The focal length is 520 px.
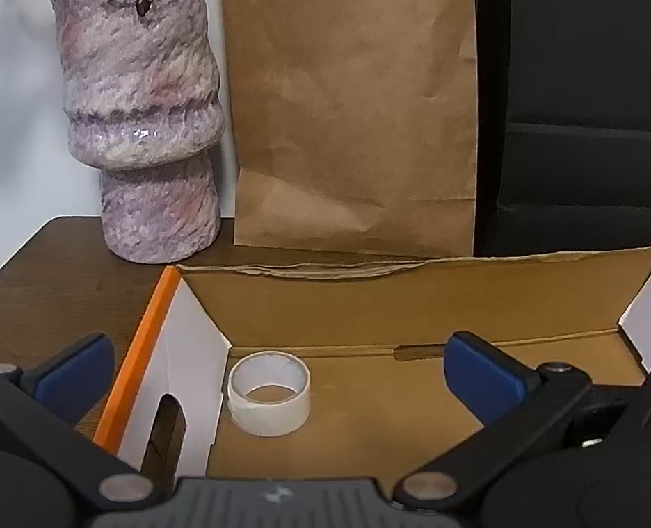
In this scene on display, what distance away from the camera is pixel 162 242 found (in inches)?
16.56

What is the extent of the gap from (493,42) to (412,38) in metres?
0.063

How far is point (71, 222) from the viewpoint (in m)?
0.503

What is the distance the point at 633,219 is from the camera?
1.233 ft

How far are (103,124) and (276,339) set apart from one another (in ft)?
0.666

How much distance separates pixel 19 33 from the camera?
0.435 m

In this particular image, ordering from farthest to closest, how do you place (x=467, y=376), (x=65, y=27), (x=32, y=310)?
(x=32, y=310), (x=65, y=27), (x=467, y=376)

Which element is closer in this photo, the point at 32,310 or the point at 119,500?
the point at 119,500

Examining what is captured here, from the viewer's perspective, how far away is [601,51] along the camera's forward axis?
1.038 feet

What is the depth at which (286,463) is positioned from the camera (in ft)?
0.857

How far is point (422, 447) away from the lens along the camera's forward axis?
271mm

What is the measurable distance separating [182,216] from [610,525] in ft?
1.335

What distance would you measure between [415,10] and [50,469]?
15.07 inches

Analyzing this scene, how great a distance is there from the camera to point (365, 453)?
26.8 cm

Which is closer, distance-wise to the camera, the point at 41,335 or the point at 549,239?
the point at 41,335

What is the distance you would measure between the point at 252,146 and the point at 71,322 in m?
0.211

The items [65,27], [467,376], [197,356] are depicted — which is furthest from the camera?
[65,27]

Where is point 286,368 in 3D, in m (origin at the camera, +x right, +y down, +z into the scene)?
(-0.022, 0.061, 0.296)

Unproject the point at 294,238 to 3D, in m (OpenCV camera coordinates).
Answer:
(-0.026, -0.022, 0.442)

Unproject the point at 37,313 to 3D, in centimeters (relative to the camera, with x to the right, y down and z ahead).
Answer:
(-22.7, 4.4, 36.7)

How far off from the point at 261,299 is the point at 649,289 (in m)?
0.265

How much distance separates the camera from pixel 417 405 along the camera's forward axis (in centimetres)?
29.6

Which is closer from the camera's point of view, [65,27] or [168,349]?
[168,349]
